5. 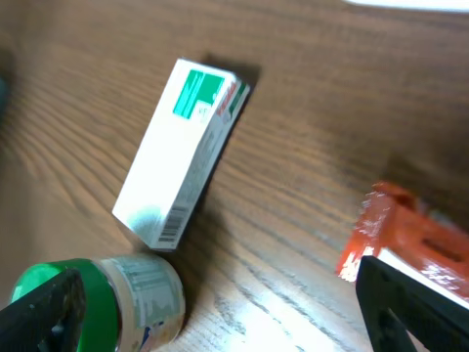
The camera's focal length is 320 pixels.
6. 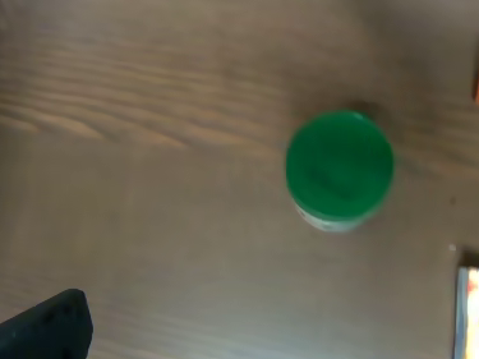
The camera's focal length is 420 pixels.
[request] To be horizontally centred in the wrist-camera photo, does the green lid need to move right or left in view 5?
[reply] right
